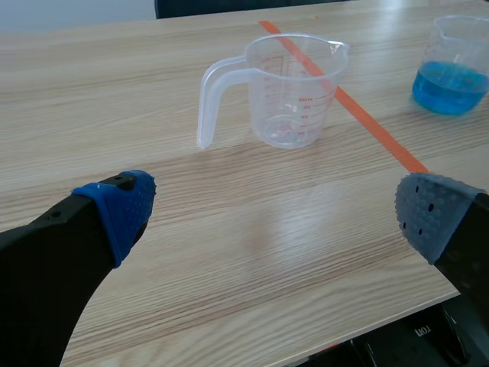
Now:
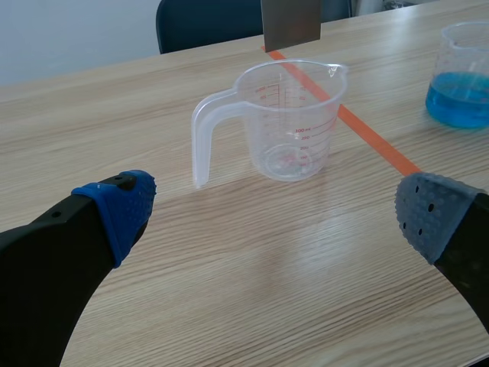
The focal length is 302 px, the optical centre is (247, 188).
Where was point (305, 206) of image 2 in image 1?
[300, 172]
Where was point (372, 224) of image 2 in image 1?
[359, 190]
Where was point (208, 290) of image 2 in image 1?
[212, 237]
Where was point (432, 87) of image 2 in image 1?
[419, 73]
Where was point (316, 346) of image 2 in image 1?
[308, 286]
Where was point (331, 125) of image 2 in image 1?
[330, 98]
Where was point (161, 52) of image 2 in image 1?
[157, 17]
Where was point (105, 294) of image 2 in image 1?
hidden
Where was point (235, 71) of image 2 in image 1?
[234, 43]
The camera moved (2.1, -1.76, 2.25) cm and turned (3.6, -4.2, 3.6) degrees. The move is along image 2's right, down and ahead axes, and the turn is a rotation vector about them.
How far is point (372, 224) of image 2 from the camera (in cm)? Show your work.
Match in image 1: (359, 190)
Lens distortion: small
Without the rotation = (359, 190) rotated by (-3.6, 4.2, -3.6) degrees = (386, 201)
Disparity in y = 201 - 224 = -23 px
Pixels from centre = 201 - 188 = 13 px
Depth = (focal length * move down - pixels from centre * move ahead) / disparity = (302 * (-1.76) - 13 * 2.25) / (-23) = (-531.52 - 29.25) / (-23) = -560.77 / (-23) = 24.4 cm
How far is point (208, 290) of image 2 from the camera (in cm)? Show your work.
Match in image 1: (212, 237)
Lens distortion: small
Without the rotation = (212, 237) rotated by (-3.6, 4.2, -3.6) degrees = (238, 258)
Disparity in y = 258 - 290 = -32 px
Pixels from centre = 258 - 188 = 70 px
Depth = (focal length * move down - pixels from centre * move ahead) / disparity = (302 * (-1.76) - 70 * 2.25) / (-32) = (-531.52 - 157.5) / (-32) = -689.02 / (-32) = 21.5 cm
